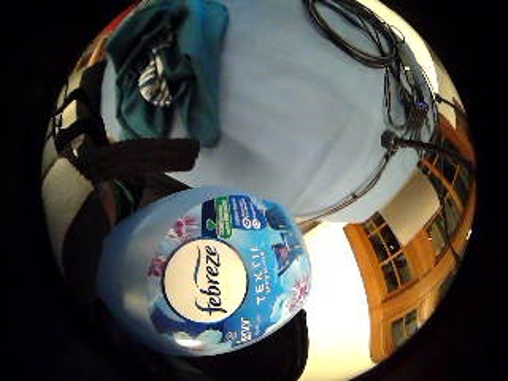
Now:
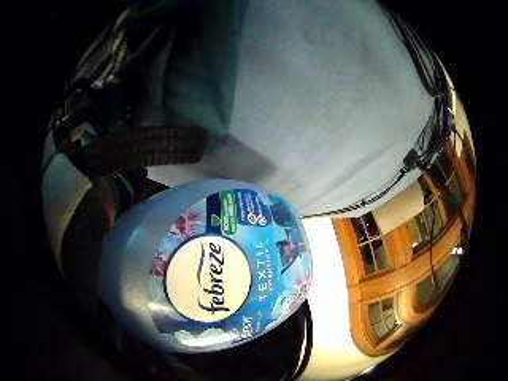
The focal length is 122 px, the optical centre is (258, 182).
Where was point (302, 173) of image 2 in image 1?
[272, 164]
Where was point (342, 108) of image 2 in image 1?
[281, 111]
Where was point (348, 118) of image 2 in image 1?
[288, 116]
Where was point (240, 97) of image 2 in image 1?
[221, 118]
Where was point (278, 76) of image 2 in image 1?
[237, 103]
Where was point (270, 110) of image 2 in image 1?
[237, 122]
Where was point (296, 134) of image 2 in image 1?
[256, 134]
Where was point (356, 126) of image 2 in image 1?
[298, 119]
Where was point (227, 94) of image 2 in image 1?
[214, 117]
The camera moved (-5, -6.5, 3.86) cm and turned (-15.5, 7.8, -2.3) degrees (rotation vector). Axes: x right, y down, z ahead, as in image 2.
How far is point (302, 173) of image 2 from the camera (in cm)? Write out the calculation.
Same point in image 1: (272, 164)
Lens distortion: small
Corrected for the turn = (272, 164) rotated by (15.5, -7.8, 2.3) degrees = (257, 128)
Shift in x = 257 - 302 = -45 px
Pixels from centre = 257 - 258 = -1 px
Depth = (focal length · move right - pixels from centre · move ahead) / shift = (122 · (-5) - (-1) · 3.86) / (-45) = (-610 - (-3.86)) / (-45) = -606.14 / (-45) = 13.5 cm
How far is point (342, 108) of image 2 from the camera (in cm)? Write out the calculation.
Same point in image 1: (281, 111)
Lens distortion: too large to triangulate
Depth by eye ≈ 7.4 cm
